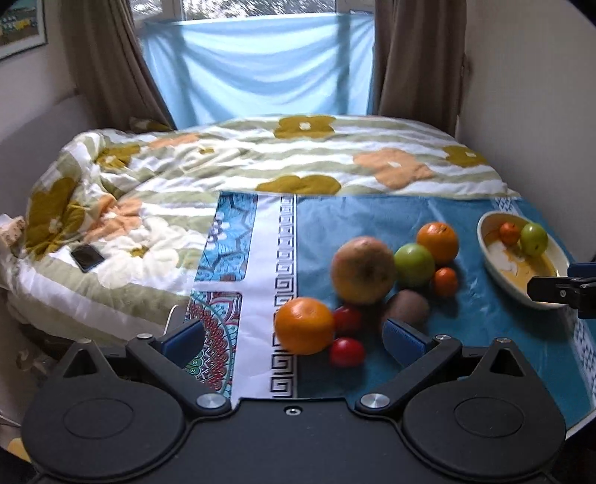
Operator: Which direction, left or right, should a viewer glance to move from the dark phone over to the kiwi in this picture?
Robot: Right
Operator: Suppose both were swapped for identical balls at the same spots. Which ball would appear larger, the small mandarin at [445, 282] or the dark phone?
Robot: The small mandarin
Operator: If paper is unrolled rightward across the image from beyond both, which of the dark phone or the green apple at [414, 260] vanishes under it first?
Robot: The dark phone
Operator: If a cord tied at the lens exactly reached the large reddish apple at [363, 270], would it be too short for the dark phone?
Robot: Yes
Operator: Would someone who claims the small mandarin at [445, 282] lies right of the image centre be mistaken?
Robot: No
